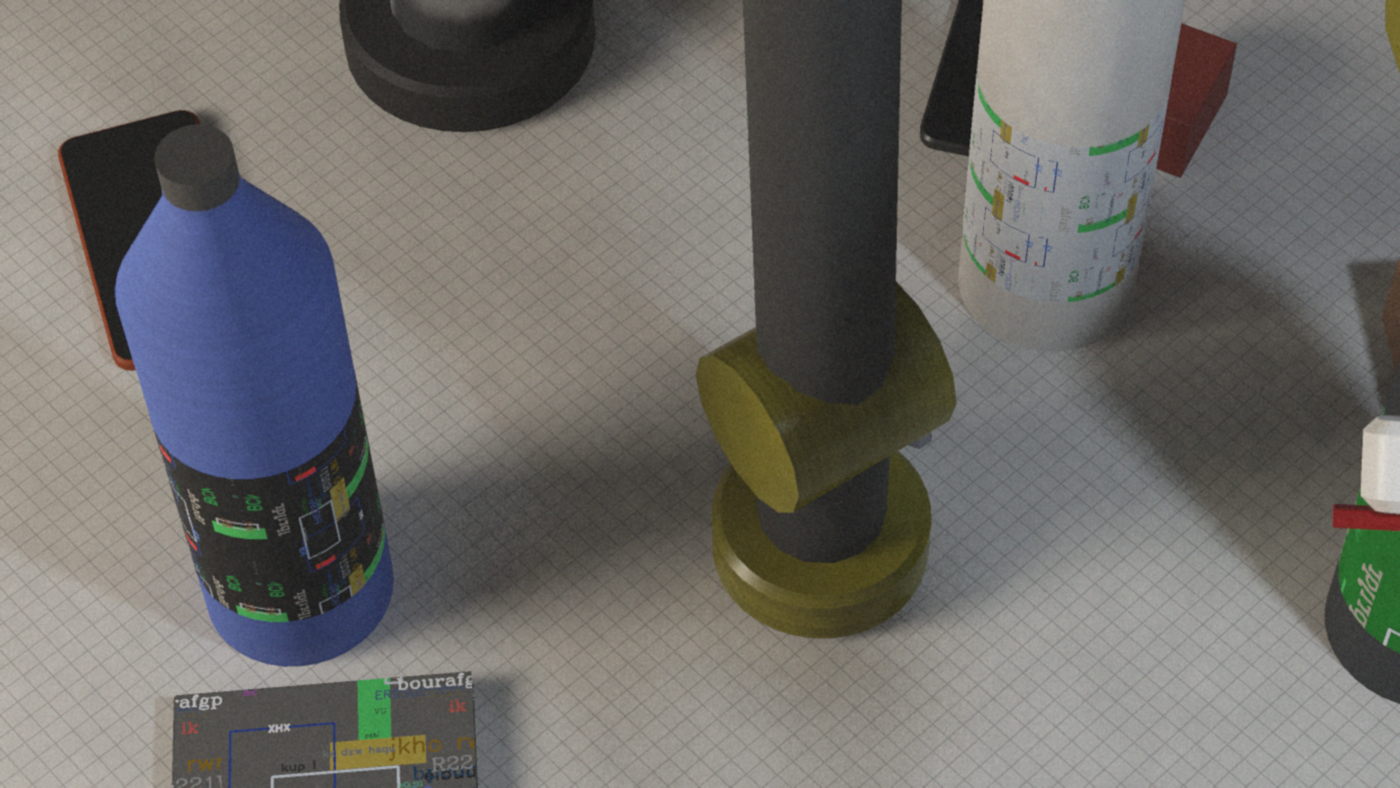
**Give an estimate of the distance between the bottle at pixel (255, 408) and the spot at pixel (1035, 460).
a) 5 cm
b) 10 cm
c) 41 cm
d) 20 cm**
c

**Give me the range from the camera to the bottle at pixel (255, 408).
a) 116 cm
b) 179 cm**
a

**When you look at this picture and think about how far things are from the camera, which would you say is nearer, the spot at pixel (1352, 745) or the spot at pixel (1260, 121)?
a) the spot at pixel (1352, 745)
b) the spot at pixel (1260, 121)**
a

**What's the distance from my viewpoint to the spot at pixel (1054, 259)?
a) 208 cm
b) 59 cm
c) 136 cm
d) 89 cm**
c

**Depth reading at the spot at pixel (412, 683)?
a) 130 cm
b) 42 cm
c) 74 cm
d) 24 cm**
a

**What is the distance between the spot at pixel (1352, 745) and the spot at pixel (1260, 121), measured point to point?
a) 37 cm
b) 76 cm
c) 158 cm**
a

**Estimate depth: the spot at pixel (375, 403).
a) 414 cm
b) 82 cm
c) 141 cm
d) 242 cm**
c

